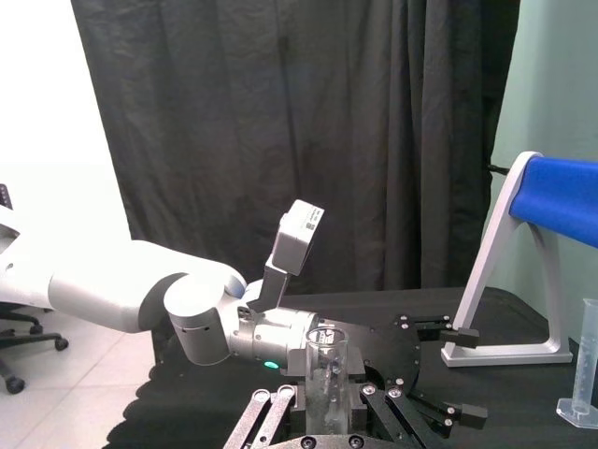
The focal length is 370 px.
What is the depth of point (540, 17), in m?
0.97
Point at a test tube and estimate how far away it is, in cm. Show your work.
Pixel: (326, 371)
Endpoints: (306, 381), (347, 381)
Span in the image = 347 - 306 = 41 px
Real span ≈ 1.6 cm
Distance = focal length · real span / span in the image = 370 · 1.6 / 41 = 14.4 cm
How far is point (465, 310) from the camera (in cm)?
46.3
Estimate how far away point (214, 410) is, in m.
0.43
